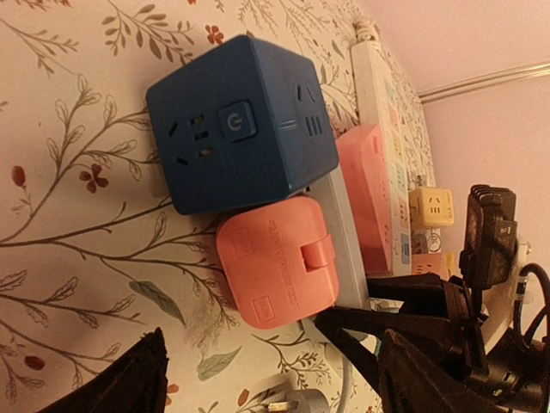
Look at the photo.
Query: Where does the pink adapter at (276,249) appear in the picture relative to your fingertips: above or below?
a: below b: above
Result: b
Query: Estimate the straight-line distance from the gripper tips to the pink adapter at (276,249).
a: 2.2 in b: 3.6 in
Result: a
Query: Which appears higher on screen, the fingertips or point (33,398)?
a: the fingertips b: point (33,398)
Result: a
